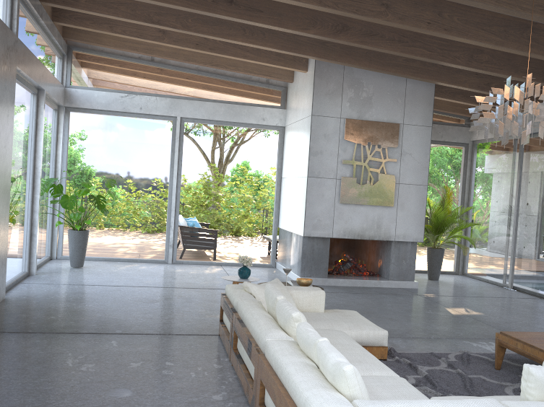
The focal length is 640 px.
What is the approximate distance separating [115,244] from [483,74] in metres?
6.96

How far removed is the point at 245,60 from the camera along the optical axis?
34.1ft

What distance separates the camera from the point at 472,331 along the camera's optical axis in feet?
23.5

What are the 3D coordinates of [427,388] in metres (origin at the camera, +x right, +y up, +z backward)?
(1.17, -1.40, -4.76)

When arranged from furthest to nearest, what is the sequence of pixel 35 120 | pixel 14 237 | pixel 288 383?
pixel 35 120 → pixel 14 237 → pixel 288 383

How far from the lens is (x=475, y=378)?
17.1 feet

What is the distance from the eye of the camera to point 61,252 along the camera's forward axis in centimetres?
1150

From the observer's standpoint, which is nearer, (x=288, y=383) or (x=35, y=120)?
(x=288, y=383)

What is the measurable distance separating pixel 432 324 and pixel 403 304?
1283 mm

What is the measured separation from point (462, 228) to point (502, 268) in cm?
101

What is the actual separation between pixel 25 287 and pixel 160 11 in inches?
162

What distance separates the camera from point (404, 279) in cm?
1056

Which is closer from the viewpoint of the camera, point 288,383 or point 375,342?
point 288,383

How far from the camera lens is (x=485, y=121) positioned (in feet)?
15.3

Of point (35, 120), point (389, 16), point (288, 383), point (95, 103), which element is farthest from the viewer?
point (95, 103)

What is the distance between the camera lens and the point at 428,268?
11742mm

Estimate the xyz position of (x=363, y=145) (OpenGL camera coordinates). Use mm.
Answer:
(1467, 929, -10189)

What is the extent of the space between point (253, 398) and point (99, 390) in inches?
43.8

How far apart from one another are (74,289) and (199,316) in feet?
7.13

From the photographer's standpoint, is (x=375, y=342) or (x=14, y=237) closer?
(x=375, y=342)

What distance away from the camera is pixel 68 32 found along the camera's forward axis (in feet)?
35.7

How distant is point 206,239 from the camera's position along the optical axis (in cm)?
1198

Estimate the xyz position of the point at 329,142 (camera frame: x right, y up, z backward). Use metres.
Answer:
(0.92, 0.97, -10.12)
